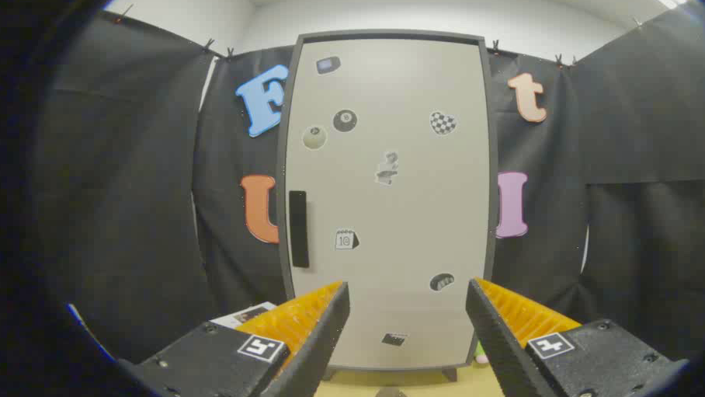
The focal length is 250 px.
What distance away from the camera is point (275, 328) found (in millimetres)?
94

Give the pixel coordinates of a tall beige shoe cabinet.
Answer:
(392,214)

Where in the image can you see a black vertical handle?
[298,228]

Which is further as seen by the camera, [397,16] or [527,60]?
[397,16]

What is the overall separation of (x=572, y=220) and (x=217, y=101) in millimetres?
1673

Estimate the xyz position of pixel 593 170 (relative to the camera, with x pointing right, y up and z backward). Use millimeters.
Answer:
(955, 116, -643)

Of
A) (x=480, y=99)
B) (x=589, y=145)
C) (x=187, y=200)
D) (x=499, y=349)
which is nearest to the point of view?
(x=499, y=349)

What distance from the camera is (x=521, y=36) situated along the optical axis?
87.4 cm

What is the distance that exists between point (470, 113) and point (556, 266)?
0.888 metres

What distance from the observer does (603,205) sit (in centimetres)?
59.9

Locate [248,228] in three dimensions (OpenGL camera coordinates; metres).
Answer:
(-0.429, -0.143, -0.948)

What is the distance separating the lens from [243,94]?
94.0 cm

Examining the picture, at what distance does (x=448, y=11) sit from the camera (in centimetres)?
97.3

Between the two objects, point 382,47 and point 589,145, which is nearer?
point 382,47

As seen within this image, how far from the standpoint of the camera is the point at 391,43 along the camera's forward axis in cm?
37.6

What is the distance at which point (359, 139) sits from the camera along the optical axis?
1.282 ft

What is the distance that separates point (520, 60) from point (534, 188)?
654 millimetres

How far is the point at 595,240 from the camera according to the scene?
63.8 centimetres

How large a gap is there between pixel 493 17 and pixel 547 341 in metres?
1.710
